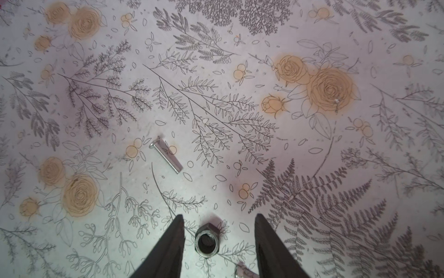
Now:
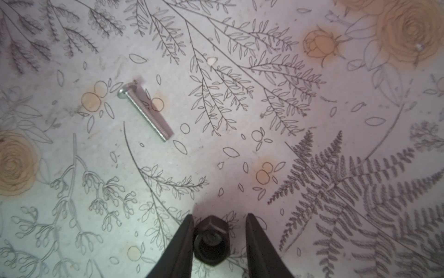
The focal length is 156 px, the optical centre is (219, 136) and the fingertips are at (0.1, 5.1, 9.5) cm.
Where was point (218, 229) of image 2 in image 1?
[212, 231]
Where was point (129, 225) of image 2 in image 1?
[154, 233]
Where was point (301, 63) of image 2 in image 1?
[261, 117]
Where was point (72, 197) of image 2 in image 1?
[118, 215]
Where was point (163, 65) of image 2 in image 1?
[175, 125]
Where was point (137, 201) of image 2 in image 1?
[160, 216]
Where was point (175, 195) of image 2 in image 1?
[185, 210]
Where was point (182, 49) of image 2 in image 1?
[187, 115]
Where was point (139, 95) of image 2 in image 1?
[161, 145]
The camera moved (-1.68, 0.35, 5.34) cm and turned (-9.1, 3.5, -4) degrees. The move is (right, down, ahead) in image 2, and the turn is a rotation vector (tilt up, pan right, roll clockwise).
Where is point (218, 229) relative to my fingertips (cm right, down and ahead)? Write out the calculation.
Match in image 1: (212, 231)
Lens distortion: small
Without the rotation = (212, 231) rotated by (9.1, -3.5, 4) degrees = (198, 199)
Disparity in y = 199 - 229 = -30 px
Pixels from centre = 199 - 136 = 63 px
Depth = (focal length · move down - pixels from centre · move ahead) / disparity = (156 · 0.35 - 63 · 5.34) / (-30) = (54.6 - 336.42) / (-30) = -281.82 / (-30) = 9.4 cm
Right of the camera ≈ -0.1 cm
Down from the camera ≈ 5.2 cm
From the fingertips = (right, down, depth) - fingertips = (-0.1, 5.2, 9.4) - (0.1, 5.1, 9.5) = (-0.2, 0.1, -0.1) cm
Is that point where the fingertips would close? yes
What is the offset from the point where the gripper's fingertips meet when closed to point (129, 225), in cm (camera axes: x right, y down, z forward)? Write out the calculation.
Match in image 1: (154, 233)
Lens distortion: small
Without the rotation = (154, 233) rotated by (9.1, -3.5, 4) degrees = (143, 199)
Disparity in y = 199 - 225 = -26 px
Pixels from centre = 199 - 136 = 63 px
Depth = (focal length · move down - pixels from centre · move ahead) / disparity = (156 · 0.35 - 63 · 5.34) / (-26) = (54.6 - 336.42) / (-26) = -281.82 / (-26) = 10.8 cm
Right of the camera ≈ -6.3 cm
Down from the camera ≈ 5.7 cm
From the fingertips = (right, down, depth) - fingertips = (-6.3, 5.7, 10.8) - (0.1, 5.1, 9.5) = (-6.4, 0.6, 1.3) cm
Is that point where the fingertips would close? no
